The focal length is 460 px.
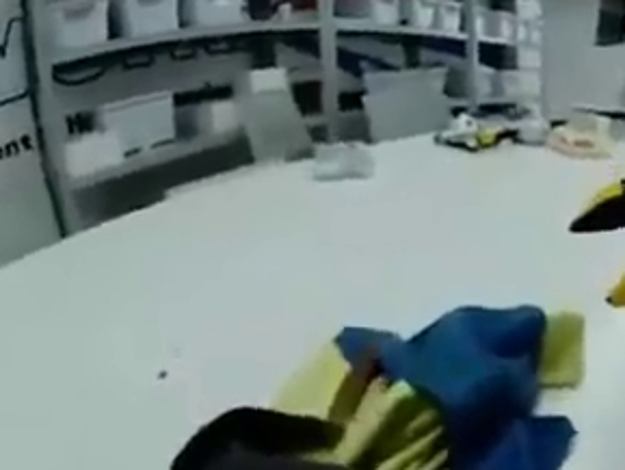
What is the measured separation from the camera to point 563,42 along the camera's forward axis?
4.236 metres

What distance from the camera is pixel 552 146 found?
1.237m

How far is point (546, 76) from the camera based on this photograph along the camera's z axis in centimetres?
450.8

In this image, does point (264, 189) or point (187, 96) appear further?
point (187, 96)

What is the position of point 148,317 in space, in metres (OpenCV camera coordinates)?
(-0.190, 0.088, 0.500)

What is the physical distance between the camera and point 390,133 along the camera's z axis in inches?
58.29

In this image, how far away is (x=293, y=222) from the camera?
29.53 inches

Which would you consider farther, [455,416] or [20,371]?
[20,371]

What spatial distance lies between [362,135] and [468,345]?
2583 mm

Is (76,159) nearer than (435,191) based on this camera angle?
No

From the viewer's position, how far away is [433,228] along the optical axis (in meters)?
0.666

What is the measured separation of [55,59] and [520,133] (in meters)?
1.742

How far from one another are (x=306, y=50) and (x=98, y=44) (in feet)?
5.389

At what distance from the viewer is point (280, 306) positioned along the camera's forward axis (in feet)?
1.618

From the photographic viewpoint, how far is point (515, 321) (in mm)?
312

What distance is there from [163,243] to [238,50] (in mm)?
2414

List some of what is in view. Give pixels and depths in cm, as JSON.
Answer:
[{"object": "white table", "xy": [20, 393], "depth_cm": 38.5}]

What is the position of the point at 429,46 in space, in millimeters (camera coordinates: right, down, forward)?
(974, -1700, 3748)
